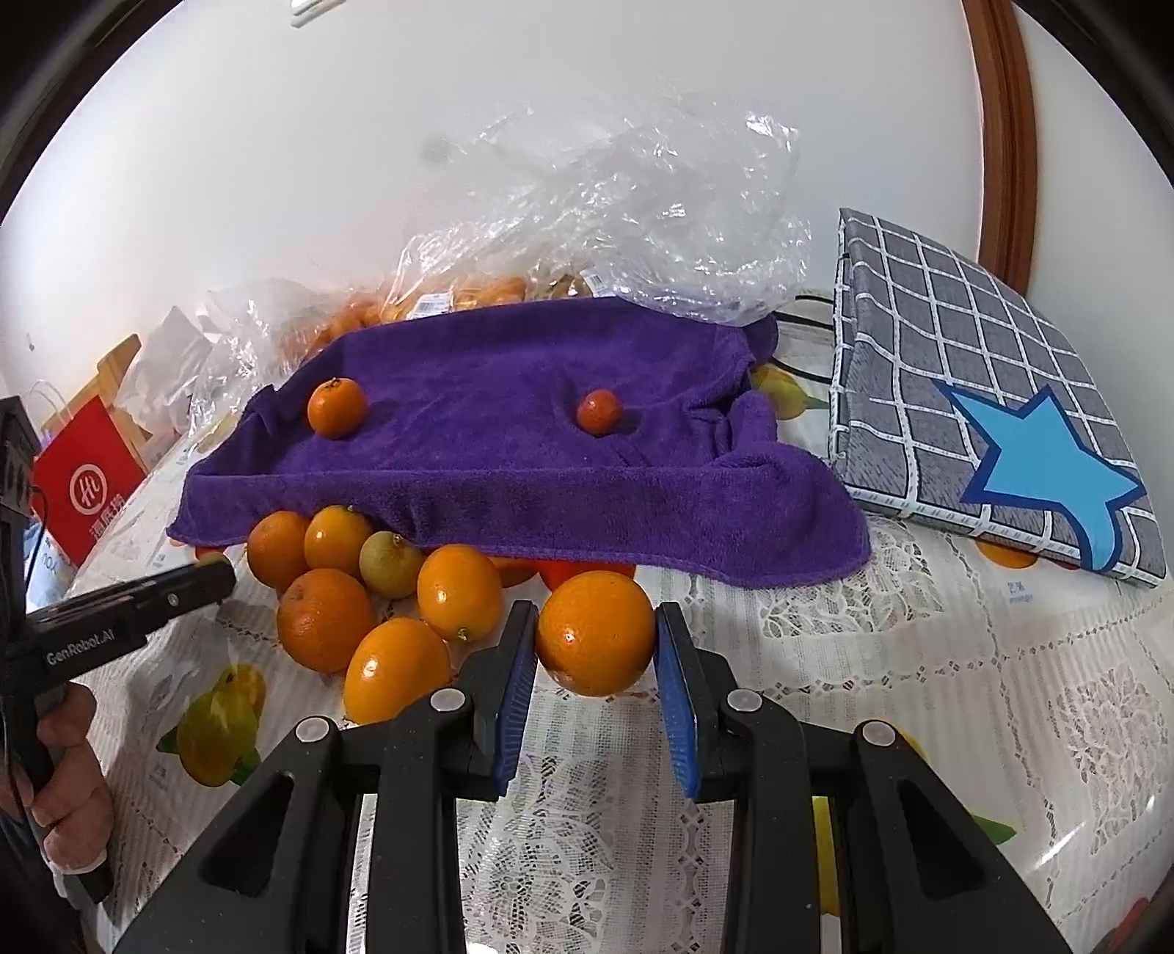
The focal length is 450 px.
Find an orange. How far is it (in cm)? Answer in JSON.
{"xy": [596, 632], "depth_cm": 10.1}
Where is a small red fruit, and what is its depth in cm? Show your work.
Location: (599, 412)
Edges: (585, 430), (613, 393)
Size in pixels = √((613 - 585)² + (430 - 393)²) = 46 px
Physical size ≈ 2.4 cm
Distance = focal length · physical size / size in pixels = 450 · 2.4 / 46 = 23.5 cm
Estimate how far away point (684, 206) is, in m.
0.291
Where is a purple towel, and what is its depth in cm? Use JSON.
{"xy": [514, 470], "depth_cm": 16.7}
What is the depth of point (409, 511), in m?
0.180
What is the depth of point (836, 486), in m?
0.156
